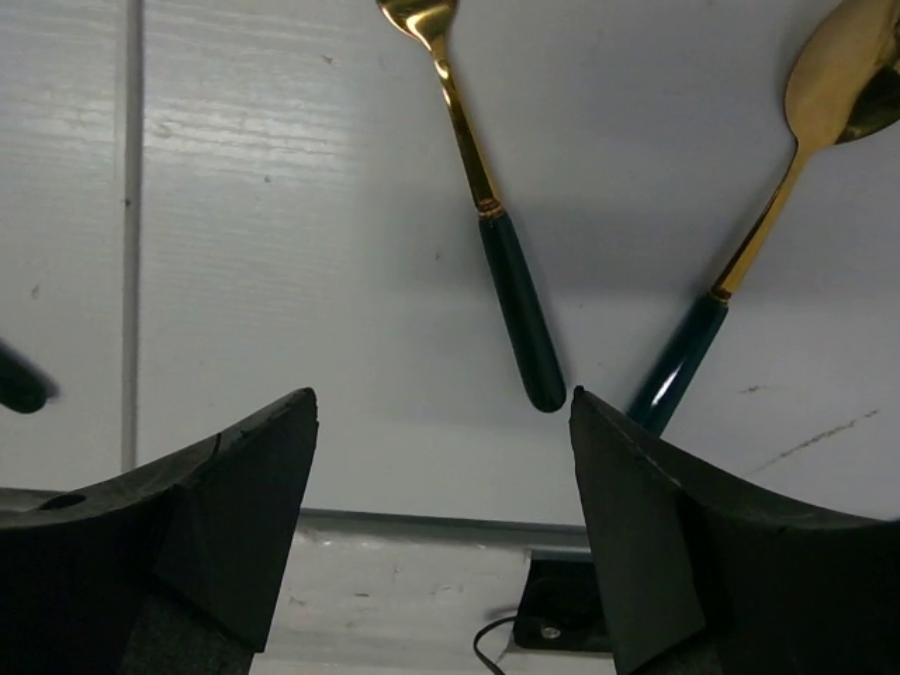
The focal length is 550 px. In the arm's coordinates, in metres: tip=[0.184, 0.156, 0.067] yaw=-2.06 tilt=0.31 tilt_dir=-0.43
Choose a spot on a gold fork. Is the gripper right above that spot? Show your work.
Gold fork: at (499, 281)
Going straight down, the gripper lands at: (450, 299)
Error right in the image ≈ 0.017 m
Error up in the image ≈ 0.010 m
Image right, in the arm's axes = (cos(yaw), sin(yaw)) = (cos(-2.06), sin(-2.06)) = (-0.470, -0.883)
Image up, in the arm's axes = (-sin(yaw), cos(yaw)) = (0.883, -0.470)
Move = error right · image right + error up · image up = 0.017 · (-0.470, -0.883) + 0.010 · (0.883, -0.470) = (0.001, -0.020) m
Target = tip + move = (0.184, 0.156) + (0.001, -0.020) = (0.185, 0.136) m
Distance to move = √(0.001² + (-0.020)²) = 0.02002 m
Lined up (within 0.02 m)? 0.02002 ≥ 0.02, so no
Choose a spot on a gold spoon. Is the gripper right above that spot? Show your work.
Gold spoon: at (830, 87)
Going straight down, the gripper lands at: (450, 299)
Error right in the image ≈ 0.107 m
Error up in the image ≈ 0.071 m
Image right, in the arm's axes = (cos(yaw), sin(yaw)) = (cos(-2.06), sin(-2.06)) = (-0.470, -0.883)
Image up, in the arm's axes = (-sin(yaw), cos(yaw)) = (0.883, -0.470)
Move = error right · image right + error up · image up = 0.107 · (-0.470, -0.883) + 0.071 · (0.883, -0.470) = (0.012, -0.128) m
Target = tip + move = (0.184, 0.156) + (0.012, -0.128) = (0.196, 0.028) m
Distance to move = √(0.012² + (-0.128)²) = 0.129 m
Lined up (within 0.02 m)? 0.129 ≥ 0.02, so no
